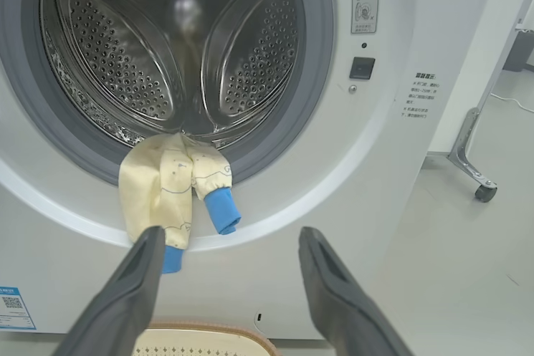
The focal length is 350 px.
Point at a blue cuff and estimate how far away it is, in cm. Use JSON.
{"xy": [219, 200], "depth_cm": 41.2}
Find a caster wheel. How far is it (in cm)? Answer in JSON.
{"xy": [484, 195], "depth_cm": 106.4}
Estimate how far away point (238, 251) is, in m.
0.48
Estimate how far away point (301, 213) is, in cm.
45.1
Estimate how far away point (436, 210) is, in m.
1.00
